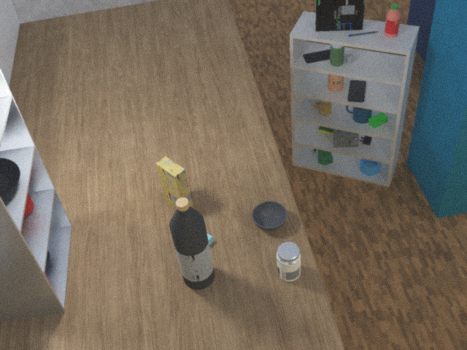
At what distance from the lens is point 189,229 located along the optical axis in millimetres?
1389

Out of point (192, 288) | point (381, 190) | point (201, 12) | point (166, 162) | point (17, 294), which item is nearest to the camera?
point (17, 294)

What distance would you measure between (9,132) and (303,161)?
1.893 meters

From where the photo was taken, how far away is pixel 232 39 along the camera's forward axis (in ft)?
7.853

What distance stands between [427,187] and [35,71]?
74.38 inches

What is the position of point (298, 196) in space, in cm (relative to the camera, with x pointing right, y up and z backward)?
(33.2, -11.1, -295.9)

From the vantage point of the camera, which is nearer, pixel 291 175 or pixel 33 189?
pixel 33 189

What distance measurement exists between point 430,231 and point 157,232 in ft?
5.074

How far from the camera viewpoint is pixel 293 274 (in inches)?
60.09

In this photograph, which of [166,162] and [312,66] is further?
[312,66]

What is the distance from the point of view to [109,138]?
2030 mm

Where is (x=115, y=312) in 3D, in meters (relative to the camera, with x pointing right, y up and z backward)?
(-0.314, -0.367, -1.535)

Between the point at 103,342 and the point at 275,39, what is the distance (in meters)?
2.911

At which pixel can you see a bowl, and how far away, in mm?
[269,216], 1712 mm

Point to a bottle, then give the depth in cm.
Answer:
[192, 246], 142.2 cm

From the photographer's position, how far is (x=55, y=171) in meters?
1.935

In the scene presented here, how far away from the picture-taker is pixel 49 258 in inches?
65.83

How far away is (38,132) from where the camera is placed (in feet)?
6.848

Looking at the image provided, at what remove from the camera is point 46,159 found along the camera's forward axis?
1.982 m
